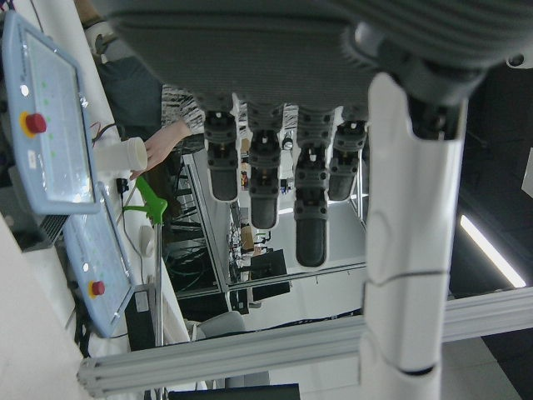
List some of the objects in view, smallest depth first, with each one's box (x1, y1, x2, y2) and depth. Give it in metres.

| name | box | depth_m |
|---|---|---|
| aluminum profile beam | [78, 288, 533, 398] | 0.585 |
| white cup | [93, 138, 147, 171] | 0.919 |
| green plastic clamp | [123, 177, 167, 224] | 1.115 |
| white cup | [140, 225, 155, 258] | 1.203 |

